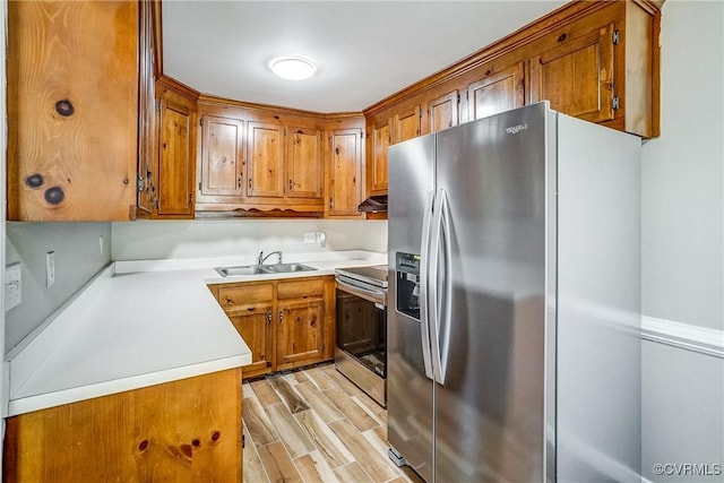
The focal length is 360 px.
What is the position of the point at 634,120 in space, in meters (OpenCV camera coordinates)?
(1.18, -0.53, 1.56)

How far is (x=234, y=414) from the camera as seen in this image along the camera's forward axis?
1135 millimetres

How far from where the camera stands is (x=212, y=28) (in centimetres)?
185

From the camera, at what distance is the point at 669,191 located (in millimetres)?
1621

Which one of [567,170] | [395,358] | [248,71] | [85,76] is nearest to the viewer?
[85,76]

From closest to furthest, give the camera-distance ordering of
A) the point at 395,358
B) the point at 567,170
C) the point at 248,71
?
the point at 567,170
the point at 395,358
the point at 248,71

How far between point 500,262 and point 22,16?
1.49 m

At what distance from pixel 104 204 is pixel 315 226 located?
9.43 ft

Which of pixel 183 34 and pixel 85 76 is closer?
pixel 85 76

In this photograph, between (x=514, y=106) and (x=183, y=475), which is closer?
(x=183, y=475)

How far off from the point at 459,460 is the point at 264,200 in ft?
7.90

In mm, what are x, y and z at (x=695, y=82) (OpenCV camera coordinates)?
(1431, -685, 1539)

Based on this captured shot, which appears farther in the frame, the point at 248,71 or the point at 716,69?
the point at 248,71

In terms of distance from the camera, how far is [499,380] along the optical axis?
1.36 metres

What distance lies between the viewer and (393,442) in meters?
1.97

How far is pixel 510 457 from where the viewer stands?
1.33m

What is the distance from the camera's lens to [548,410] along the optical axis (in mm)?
1229

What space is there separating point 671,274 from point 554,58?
115 cm

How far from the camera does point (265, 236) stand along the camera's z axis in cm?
348

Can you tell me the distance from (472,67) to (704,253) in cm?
149

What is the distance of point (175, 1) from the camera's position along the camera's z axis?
63.8 inches

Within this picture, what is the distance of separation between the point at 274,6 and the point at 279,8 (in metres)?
0.03

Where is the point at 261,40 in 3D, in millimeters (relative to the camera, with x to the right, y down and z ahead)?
(-546, -1098, 1954)
